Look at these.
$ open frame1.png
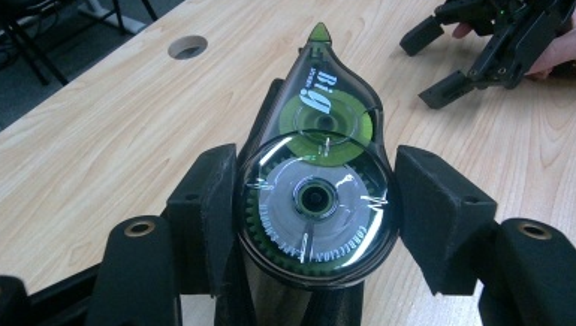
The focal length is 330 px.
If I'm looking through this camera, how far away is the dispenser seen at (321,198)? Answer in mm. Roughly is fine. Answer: 94mm
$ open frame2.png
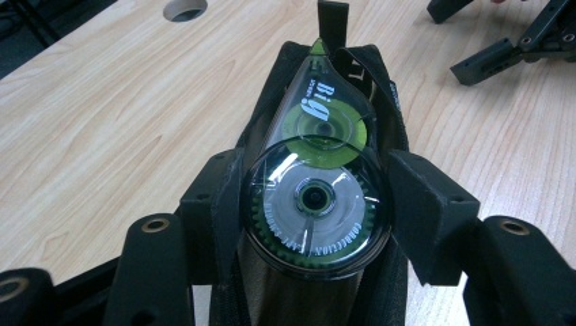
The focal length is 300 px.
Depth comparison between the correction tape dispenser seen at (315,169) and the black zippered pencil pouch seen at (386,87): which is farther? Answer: The black zippered pencil pouch
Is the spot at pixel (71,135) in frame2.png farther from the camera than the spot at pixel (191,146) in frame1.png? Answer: No
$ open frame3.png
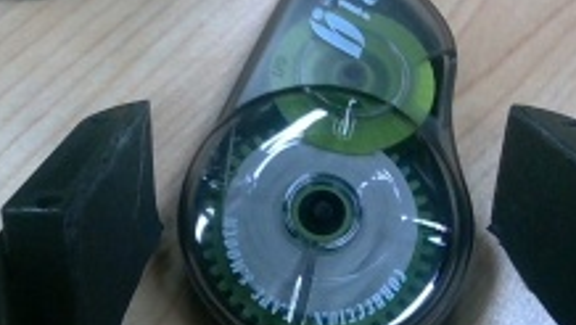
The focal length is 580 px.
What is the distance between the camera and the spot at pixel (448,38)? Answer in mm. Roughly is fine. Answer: 99mm
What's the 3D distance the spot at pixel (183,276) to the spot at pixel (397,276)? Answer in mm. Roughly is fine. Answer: 42mm
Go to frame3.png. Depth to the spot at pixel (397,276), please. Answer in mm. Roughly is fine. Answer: 85mm
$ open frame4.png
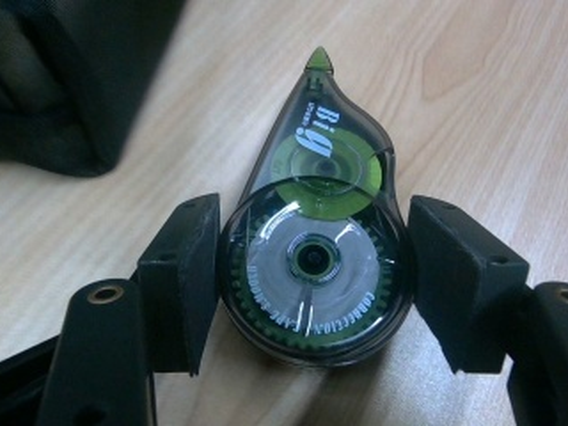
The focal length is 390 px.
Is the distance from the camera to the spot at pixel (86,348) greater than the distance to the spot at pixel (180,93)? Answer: No
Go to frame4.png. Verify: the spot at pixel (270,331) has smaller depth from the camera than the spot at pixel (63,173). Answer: Yes
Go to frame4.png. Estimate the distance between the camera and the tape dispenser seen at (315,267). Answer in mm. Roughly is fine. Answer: 89mm
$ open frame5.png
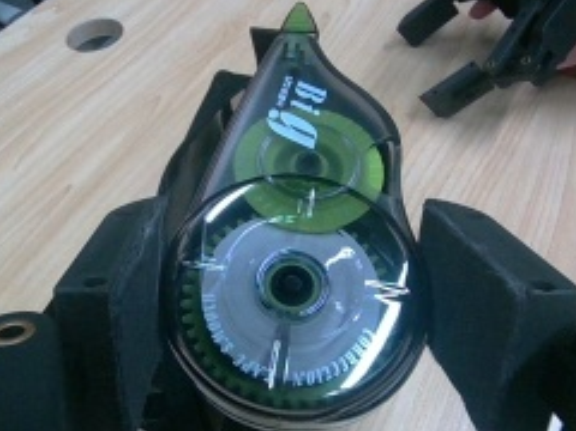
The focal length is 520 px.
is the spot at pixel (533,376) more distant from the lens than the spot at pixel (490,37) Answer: No
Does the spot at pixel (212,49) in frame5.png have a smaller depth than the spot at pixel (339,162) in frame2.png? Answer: No
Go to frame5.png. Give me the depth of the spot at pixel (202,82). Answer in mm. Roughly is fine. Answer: 393mm
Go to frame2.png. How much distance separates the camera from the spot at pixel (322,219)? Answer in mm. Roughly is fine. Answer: 92mm
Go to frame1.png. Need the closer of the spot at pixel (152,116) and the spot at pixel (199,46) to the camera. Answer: The spot at pixel (152,116)
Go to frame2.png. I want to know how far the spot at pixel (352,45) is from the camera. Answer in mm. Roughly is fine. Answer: 275mm
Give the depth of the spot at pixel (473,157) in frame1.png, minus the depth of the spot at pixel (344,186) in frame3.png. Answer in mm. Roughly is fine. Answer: 185mm
